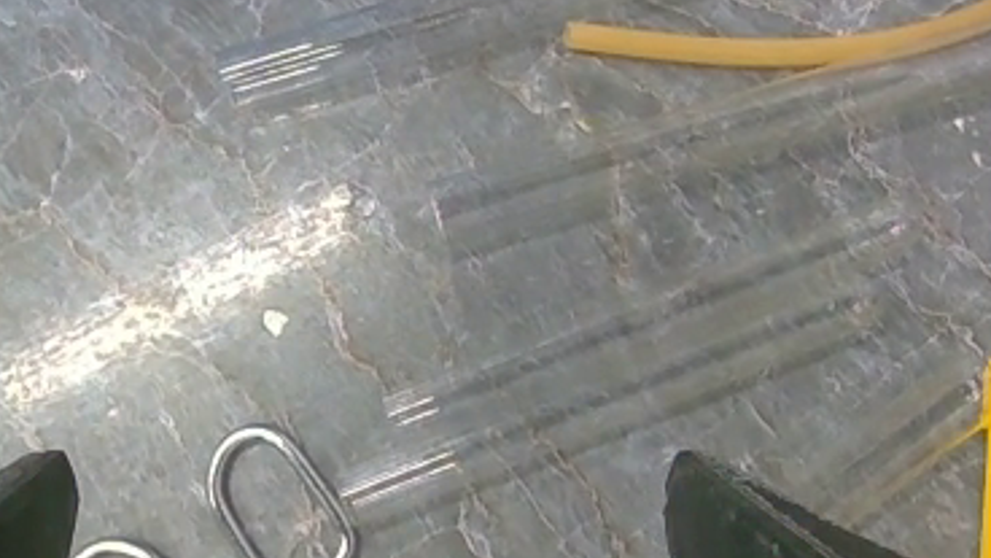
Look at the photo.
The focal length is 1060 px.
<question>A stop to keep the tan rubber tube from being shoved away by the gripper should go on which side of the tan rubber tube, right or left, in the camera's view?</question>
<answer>right</answer>
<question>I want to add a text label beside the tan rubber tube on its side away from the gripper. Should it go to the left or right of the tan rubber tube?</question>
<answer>right</answer>
